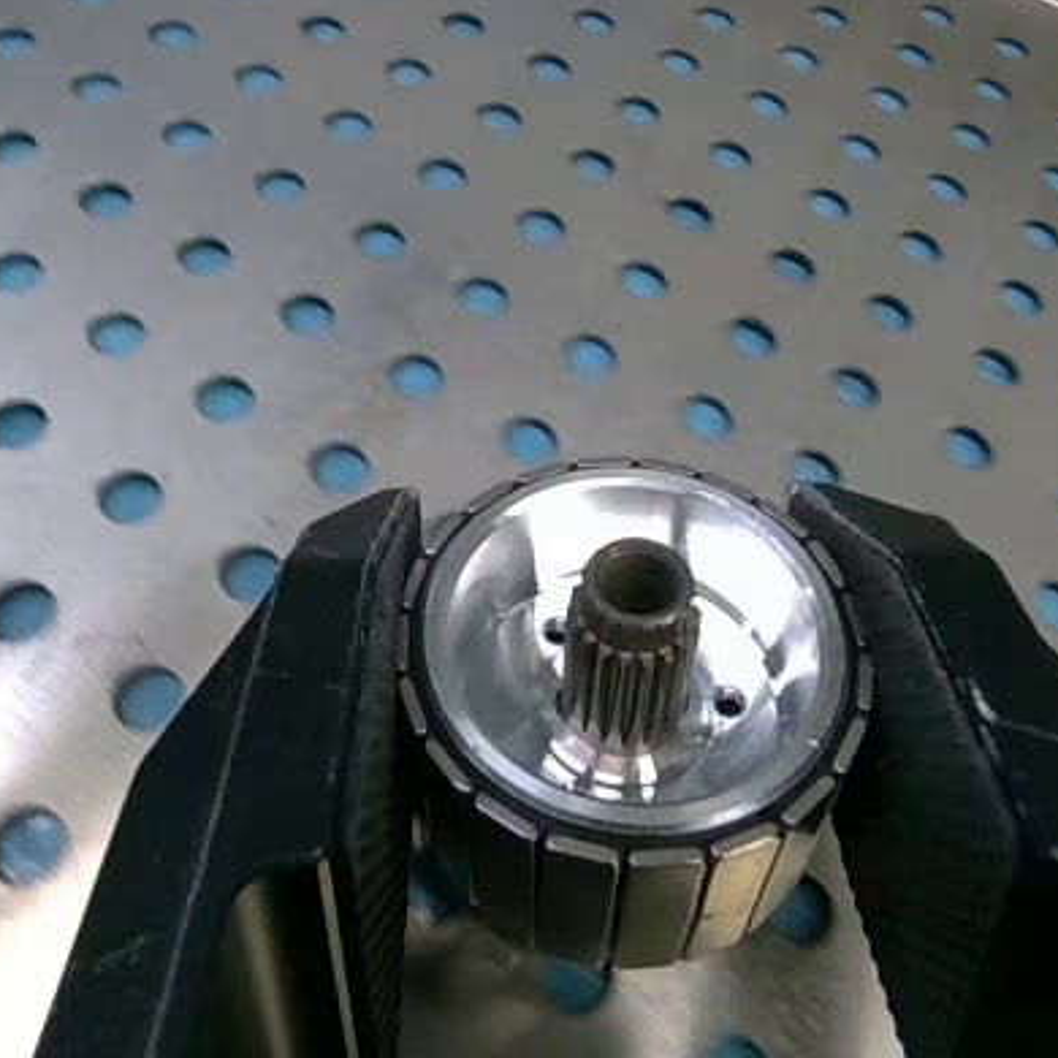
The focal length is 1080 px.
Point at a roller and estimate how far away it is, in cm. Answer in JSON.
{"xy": [628, 695], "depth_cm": 7.8}
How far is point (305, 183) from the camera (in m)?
0.15
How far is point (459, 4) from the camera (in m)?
0.18
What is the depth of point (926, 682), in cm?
7.0
